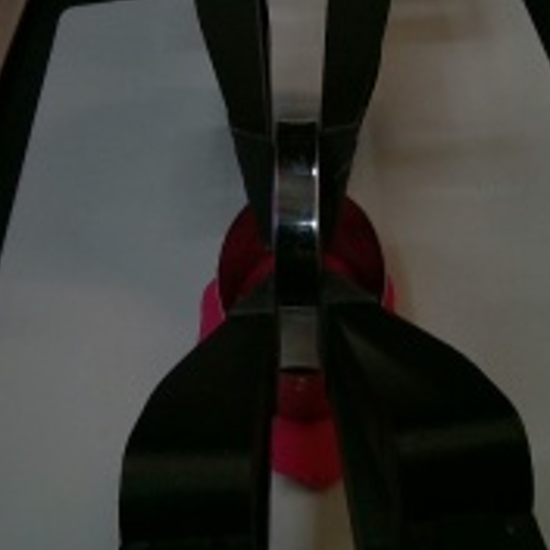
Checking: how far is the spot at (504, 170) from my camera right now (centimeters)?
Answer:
20.3 centimeters.
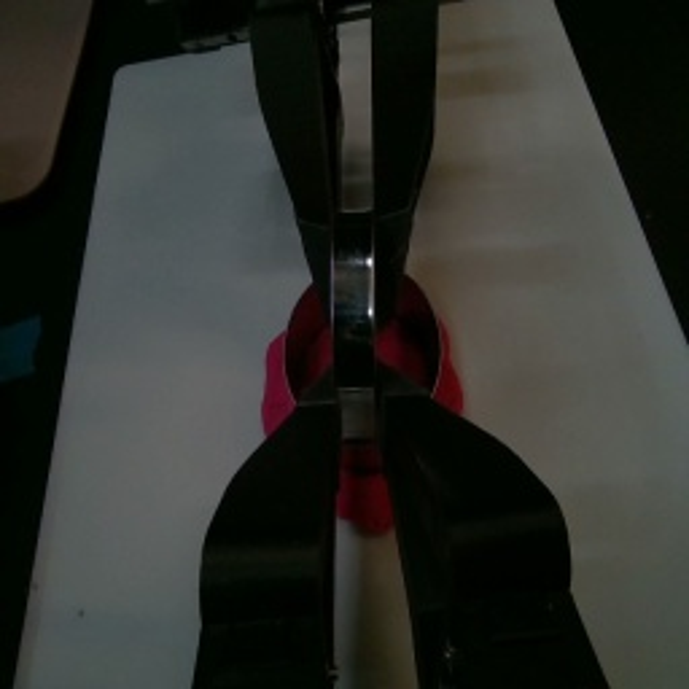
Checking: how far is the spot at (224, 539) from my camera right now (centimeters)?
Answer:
7.3 centimeters.
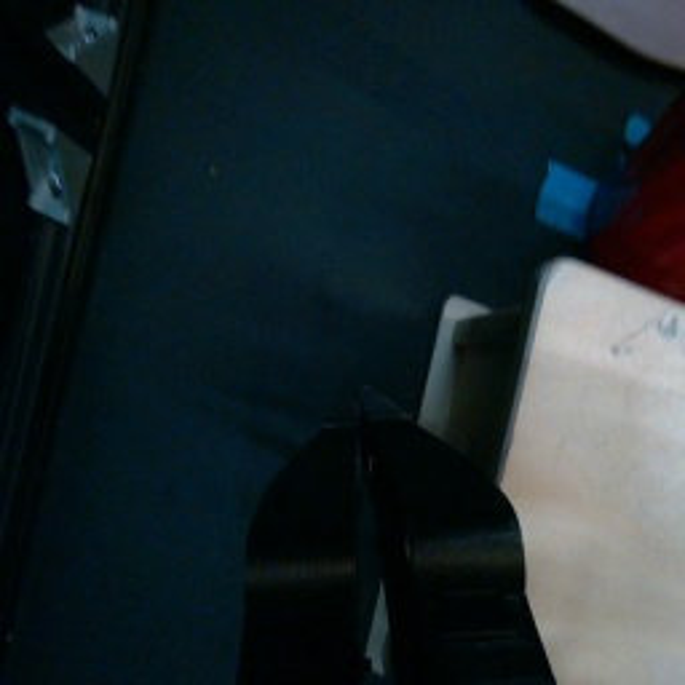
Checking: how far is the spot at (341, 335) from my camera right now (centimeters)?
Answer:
24.2 centimeters.
